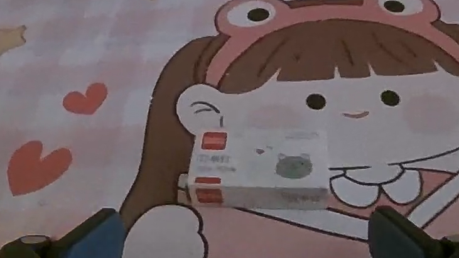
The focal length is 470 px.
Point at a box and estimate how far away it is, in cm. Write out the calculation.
Location: (237, 167)
Opposite edges: (190, 167), (328, 170)
Span in the image = sqrt((328 - 190)^2 + (170 - 167)^2) = 138 px
Physical span ≈ 5.4 cm
Depth = focal length * physical span / span in the image = 470 * 5.4 / 138 = 18.4 cm
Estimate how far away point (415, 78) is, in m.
0.234
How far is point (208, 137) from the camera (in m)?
0.192
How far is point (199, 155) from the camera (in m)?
0.186
